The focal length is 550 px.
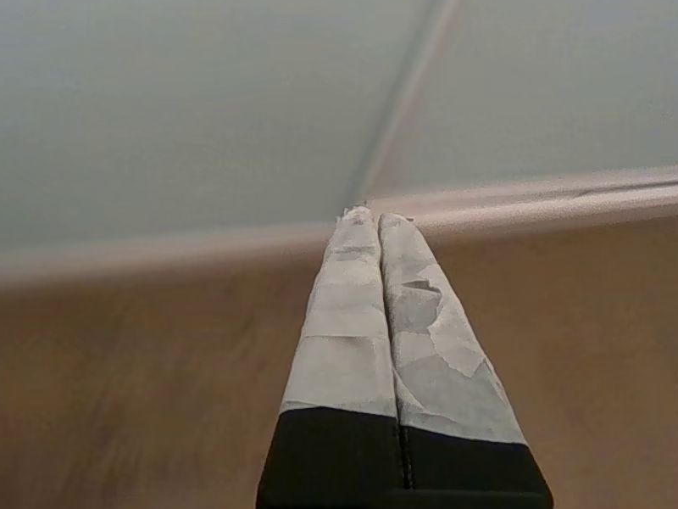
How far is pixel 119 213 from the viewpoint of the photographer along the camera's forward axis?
60.7cm

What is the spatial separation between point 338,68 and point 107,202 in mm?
294

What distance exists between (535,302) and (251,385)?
0.508 m

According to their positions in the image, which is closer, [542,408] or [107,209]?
[107,209]

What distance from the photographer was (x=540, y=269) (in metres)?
0.986

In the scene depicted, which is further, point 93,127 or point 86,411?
point 86,411

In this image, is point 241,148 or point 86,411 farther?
point 86,411

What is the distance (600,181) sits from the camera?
0.808 meters

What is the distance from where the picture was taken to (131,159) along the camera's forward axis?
530 millimetres

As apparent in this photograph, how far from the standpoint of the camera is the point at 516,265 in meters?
0.975

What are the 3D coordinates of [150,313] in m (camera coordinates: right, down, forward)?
(-0.280, 0.087, 0.800)

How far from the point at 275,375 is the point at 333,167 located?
1.109ft

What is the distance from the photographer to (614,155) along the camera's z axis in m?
0.743

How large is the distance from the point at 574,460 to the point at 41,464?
76.3 cm

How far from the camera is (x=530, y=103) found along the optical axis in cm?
59.0

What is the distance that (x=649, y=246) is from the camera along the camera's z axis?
41.02 inches

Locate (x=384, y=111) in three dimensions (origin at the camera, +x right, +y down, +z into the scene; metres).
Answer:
(0.045, -0.142, 0.544)
